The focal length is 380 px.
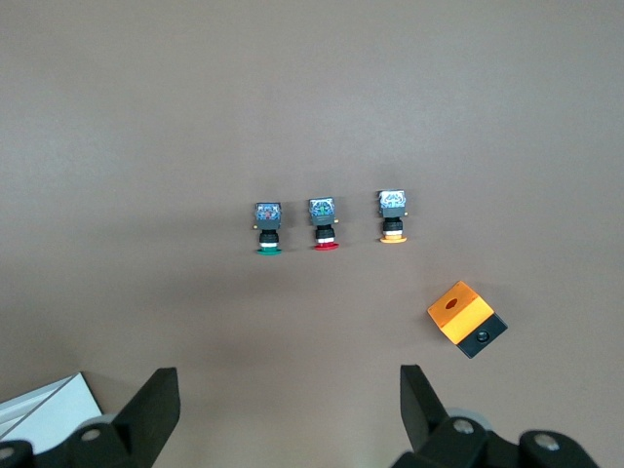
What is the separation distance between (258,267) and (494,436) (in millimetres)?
502

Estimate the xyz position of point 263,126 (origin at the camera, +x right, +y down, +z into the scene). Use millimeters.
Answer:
(-74, -160, 552)

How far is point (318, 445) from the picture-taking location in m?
0.650

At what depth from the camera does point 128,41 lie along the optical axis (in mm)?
535

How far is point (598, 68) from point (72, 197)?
79.3 cm

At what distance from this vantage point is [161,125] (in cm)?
55.6

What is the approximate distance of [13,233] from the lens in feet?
1.945

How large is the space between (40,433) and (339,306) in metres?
0.469

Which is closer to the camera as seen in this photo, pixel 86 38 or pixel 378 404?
pixel 86 38

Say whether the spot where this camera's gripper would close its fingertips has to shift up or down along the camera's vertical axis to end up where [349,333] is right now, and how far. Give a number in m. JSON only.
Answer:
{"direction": "down", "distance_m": 0.099}

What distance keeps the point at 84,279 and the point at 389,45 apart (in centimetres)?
58.9

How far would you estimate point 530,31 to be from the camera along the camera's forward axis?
51.7 centimetres

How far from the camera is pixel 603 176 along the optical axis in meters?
0.550

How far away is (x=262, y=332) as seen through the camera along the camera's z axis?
2.010 feet

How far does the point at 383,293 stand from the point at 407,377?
0.453 meters

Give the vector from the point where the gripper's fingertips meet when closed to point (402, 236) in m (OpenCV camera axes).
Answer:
(0.144, -0.058, 0.409)

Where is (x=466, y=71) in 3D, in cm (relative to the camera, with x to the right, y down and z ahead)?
(21.5, -23.2, 52.9)

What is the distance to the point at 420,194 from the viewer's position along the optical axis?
563 mm

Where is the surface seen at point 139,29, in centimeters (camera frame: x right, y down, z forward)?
(-24.8, -29.3, 53.2)

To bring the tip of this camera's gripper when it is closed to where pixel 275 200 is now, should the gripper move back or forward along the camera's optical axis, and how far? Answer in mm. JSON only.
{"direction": "forward", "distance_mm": 408}

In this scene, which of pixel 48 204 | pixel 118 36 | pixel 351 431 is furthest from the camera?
pixel 351 431

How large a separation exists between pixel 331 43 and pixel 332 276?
1.116 feet

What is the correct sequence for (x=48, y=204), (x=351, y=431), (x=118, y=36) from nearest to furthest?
(x=118, y=36), (x=48, y=204), (x=351, y=431)

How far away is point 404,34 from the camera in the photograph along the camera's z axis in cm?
52.3

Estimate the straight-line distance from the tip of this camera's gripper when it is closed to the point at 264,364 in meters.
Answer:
0.489

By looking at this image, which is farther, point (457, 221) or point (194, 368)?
point (194, 368)
